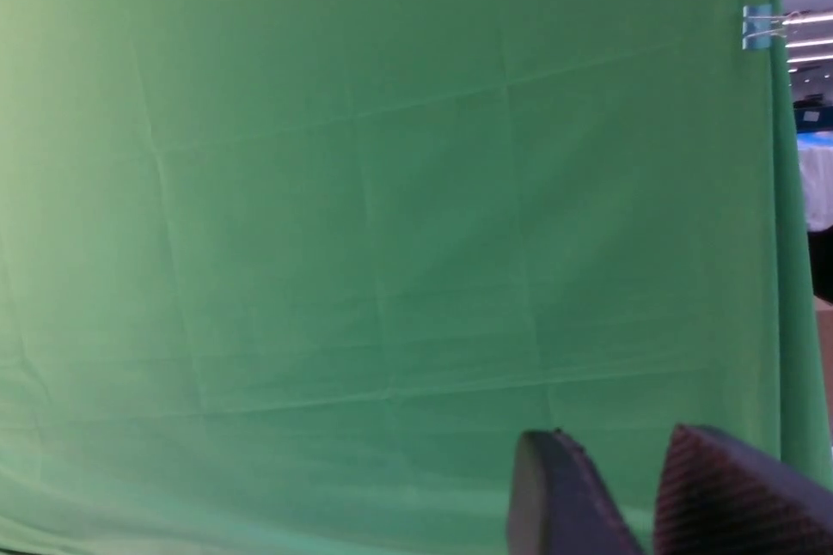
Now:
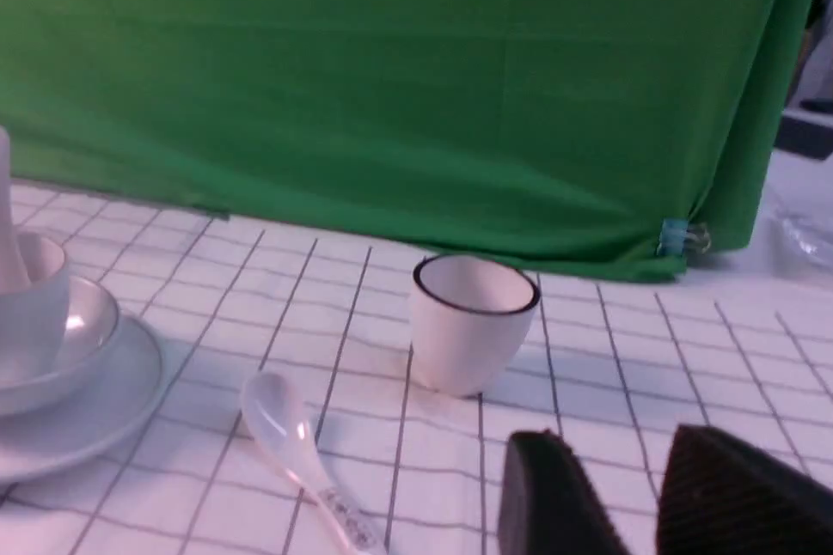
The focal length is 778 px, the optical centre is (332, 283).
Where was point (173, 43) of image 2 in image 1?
[253, 429]
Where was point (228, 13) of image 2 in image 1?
[298, 397]
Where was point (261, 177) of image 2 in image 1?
[346, 538]
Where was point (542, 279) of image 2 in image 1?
out of view
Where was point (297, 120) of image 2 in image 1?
[371, 481]
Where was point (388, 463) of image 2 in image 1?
out of view
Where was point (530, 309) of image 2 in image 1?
out of view
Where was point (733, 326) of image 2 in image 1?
out of view
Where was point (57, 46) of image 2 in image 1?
[155, 447]
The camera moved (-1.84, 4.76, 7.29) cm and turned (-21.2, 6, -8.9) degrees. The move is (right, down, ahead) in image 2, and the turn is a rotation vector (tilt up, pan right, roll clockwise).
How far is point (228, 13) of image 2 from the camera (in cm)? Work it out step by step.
In image 1: (298, 397)
Lens distortion: small
Corrected for the turn = (298, 397) rotated by (21.2, -6, 8.9) degrees = (219, 92)
Shift in y = 92 - 13 = 79 px
Pixels from centre = 92 - 283 = -191 px
Depth = (focal length · move down - pixels from centre · move ahead) / shift = (778 · 4.76 - (-191) · 7.29) / 79 = (3703.28 - (-1392.39)) / 79 = 5095.67 / 79 = 64.5 cm
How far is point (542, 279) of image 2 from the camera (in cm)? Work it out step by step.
In image 1: out of view, so can't triangulate
Estimated depth ≈ 65.9 cm
